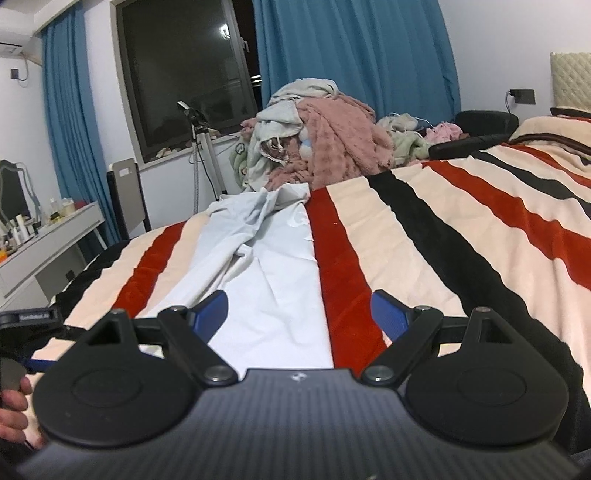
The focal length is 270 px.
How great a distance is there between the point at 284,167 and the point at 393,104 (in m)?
0.95

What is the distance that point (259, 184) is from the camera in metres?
1.32

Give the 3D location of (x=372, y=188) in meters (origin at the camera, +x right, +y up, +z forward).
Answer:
(0.185, 0.104, 0.678)

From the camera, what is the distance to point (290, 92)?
1.31 meters

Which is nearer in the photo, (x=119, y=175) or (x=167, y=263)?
(x=167, y=263)

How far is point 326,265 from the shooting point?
1.387 ft

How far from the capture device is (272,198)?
1.904 ft

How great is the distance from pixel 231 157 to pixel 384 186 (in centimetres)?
112.1

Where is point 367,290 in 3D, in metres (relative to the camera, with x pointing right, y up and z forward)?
(0.091, -0.083, 0.355)

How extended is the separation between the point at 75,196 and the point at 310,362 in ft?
6.89

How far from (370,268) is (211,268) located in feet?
0.81

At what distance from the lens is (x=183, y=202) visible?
1753 millimetres

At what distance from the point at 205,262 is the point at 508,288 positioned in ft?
1.50

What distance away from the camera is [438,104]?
165.2 centimetres

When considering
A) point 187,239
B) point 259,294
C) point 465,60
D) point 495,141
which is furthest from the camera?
point 465,60

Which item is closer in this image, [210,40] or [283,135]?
[283,135]

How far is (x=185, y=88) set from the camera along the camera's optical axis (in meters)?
1.60

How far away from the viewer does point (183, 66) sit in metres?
1.54

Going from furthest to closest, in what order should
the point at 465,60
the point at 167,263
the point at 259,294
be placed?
1. the point at 465,60
2. the point at 167,263
3. the point at 259,294

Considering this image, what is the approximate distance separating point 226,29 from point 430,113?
5.067 ft

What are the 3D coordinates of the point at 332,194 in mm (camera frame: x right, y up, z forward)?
(82, 86, 687)

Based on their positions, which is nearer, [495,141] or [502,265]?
[502,265]

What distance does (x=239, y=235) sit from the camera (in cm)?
48.9
